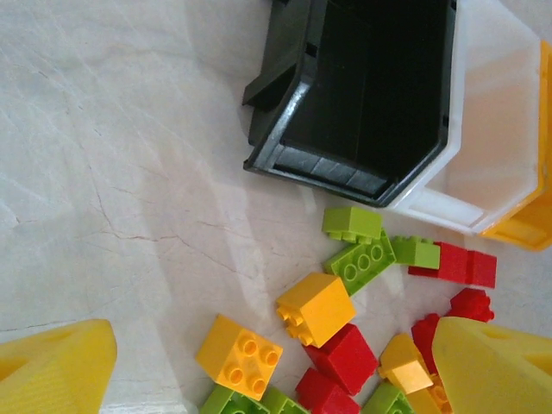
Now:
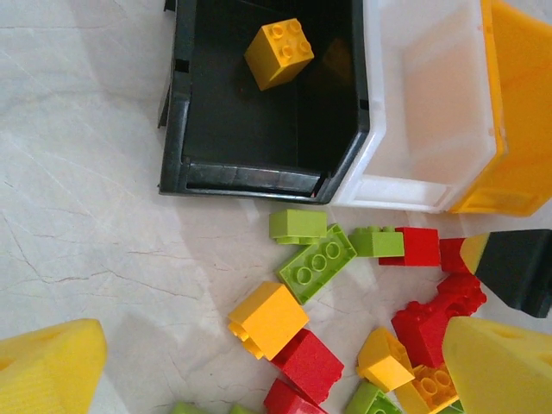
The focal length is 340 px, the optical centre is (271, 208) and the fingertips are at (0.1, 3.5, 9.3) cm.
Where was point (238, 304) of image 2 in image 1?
[287, 290]
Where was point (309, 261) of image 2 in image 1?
[355, 260]
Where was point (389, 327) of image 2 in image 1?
[409, 334]
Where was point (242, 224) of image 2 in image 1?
[300, 214]
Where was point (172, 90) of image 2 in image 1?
[299, 70]
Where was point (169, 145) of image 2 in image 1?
[274, 124]
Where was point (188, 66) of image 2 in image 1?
[316, 52]
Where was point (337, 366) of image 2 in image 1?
[373, 362]
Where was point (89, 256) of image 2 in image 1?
[161, 219]
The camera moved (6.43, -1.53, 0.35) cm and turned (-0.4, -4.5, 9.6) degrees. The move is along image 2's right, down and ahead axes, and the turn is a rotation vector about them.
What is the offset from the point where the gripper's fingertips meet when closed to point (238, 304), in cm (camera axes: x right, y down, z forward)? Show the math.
Same point in image 1: (287, 290)
Lens distortion: small
Corrected for the turn = (287, 290) rotated by (0.4, 4.5, -9.6) degrees = (327, 282)
Parallax in x = 327 − 238 = 89 px
Pixels from centre = 327 − 271 = 56 px
Depth = (focal length × move right − pixels from centre × move ahead) / parallax = (340 × 6.43 − 56 × 0.35) / 89 = (2186.2 − 19.6) / 89 = 2166.6 / 89 = 24.3 cm
Right of the camera = (x − centre x) × depth / focal length = (238 − 271) × 24.3 / 340 = -2.4 cm
Down from the camera = (y − centre y) × depth / focal length = (304 − 208) × 24.3 / 340 = 6.9 cm
From the fingertips = (right, down, depth) − fingertips = (-2.4, 6.9, 24.3) − (0.1, 3.5, 9.3) = (-2.5, 3.4, 15.0) cm
Would closing now pinch that exact spot? no
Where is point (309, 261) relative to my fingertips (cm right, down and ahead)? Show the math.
Same point in image 1: (355, 260)
Lens distortion: small
Corrected for the turn = (355, 260) rotated by (0.4, 4.5, -9.6) degrees = (391, 241)
Parallax in x = 391 − 309 = 82 px
Pixels from centre = 391 − 271 = 120 px
Depth = (focal length × move right − pixels from centre × move ahead) / parallax = (340 × 6.43 − 120 × 0.35) / 82 = (2186.2 − 42) / 82 = 2144.2 / 82 = 26.1 cm
Right of the camera = (x − centre x) × depth / focal length = (309 − 271) × 26.1 / 340 = 2.9 cm
Down from the camera = (y − centre y) × depth / focal length = (261 − 208) × 26.1 / 340 = 4.1 cm
From the fingertips = (right, down, depth) − fingertips = (2.9, 4.1, 26.1) − (0.1, 3.5, 9.3) = (2.8, 0.6, 16.8) cm
Would closing now pinch that exact spot? no
